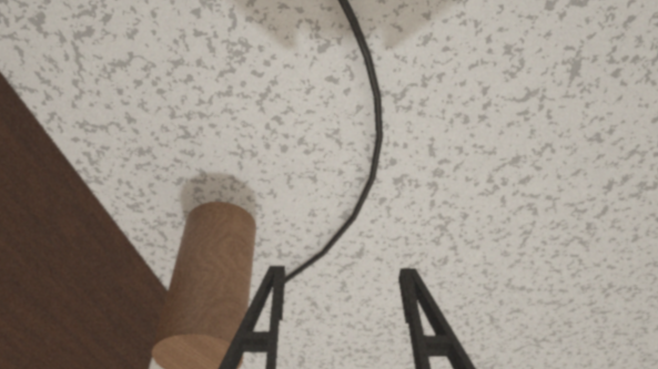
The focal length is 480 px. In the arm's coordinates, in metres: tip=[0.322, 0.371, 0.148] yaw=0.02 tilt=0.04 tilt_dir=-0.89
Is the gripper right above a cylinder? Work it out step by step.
Cylinder: pixel (206, 290)
Going straight down, the gripper lands at: (329, 101)
Offset right in the picture: about -0.055 m
Offset up in the picture: about -0.064 m
Picture right, in the arm's axes = (cos(yaw), sin(yaw)) = (cos(0.02), sin(0.02)) = (1.000, 0.020)
Picture up, in the arm's axes = (-sin(yaw), cos(yaw)) = (-0.020, 1.000)
Move = offset right * picture right + offset up * picture up = -0.055 * (1.000, 0.020) + (-0.064) * (-0.020, 1.000) = (-0.054, -0.065) m
Goal = tip + move = (0.322, 0.371) + (-0.054, -0.065) = (0.268, 0.306) m
Distance to move = sqrt((-0.054)^2 + (-0.065)^2) = 0.085 m
Lined up (within 0.02 m)? 0.085 >= 0.02, so no
